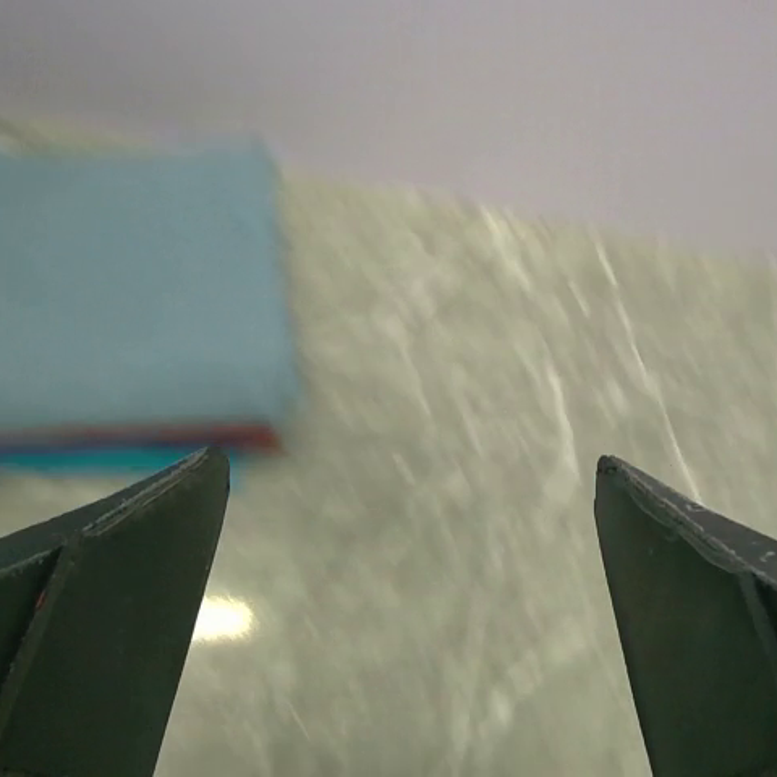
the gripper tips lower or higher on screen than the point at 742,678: higher
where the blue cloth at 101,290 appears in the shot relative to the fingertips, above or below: above
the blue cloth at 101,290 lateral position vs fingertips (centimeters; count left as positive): 20
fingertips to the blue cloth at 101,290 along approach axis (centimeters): 21
